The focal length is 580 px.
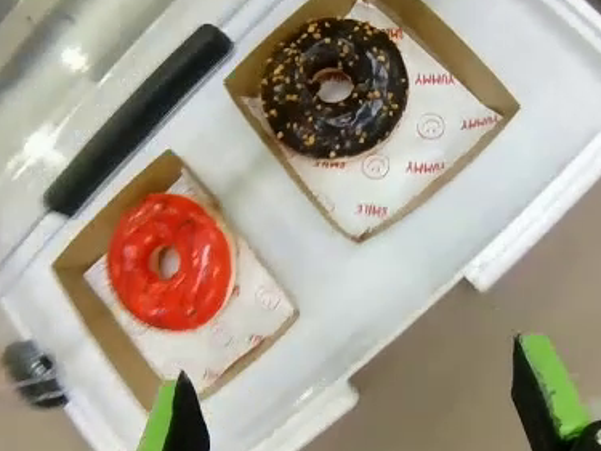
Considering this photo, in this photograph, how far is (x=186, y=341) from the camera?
0.39 meters

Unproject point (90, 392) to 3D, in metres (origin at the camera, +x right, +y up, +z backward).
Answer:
(-0.152, -0.123, -0.393)

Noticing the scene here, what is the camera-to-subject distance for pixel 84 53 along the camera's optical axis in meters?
0.22

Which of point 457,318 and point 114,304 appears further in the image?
point 114,304

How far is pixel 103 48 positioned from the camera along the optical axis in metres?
0.21

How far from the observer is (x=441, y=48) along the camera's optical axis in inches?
13.86

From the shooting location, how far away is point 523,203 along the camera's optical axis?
343 mm

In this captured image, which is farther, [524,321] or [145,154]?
[145,154]

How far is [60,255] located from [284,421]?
0.20 meters

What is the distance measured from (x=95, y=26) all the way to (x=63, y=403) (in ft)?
0.96

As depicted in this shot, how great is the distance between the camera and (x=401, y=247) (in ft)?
1.18

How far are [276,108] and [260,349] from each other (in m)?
0.15

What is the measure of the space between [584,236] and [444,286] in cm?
9.9

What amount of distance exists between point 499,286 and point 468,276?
3.3 centimetres

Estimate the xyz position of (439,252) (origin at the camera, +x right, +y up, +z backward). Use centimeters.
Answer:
(8.7, -1.7, -35.4)

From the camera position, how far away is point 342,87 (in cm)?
36.1

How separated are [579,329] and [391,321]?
0.12 metres

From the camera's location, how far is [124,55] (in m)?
0.21

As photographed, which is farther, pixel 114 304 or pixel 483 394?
pixel 114 304

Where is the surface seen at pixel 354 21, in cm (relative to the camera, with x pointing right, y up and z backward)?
(3.4, 12.7, -34.8)

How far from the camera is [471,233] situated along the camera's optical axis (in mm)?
350
